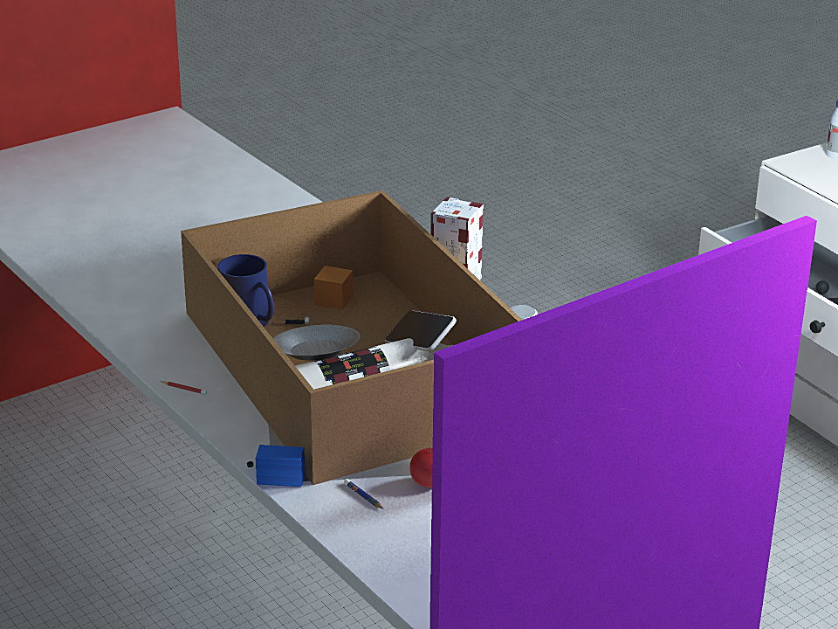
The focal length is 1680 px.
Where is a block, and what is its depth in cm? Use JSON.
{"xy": [280, 466], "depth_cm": 260.5}
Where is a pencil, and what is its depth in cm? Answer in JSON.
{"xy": [362, 494], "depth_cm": 259.7}
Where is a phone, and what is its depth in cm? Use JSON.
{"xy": [422, 329], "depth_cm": 284.6}
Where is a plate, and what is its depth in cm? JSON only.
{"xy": [317, 341], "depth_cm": 286.5}
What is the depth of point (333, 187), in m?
5.035
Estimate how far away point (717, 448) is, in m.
2.464
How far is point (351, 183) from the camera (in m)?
5.057
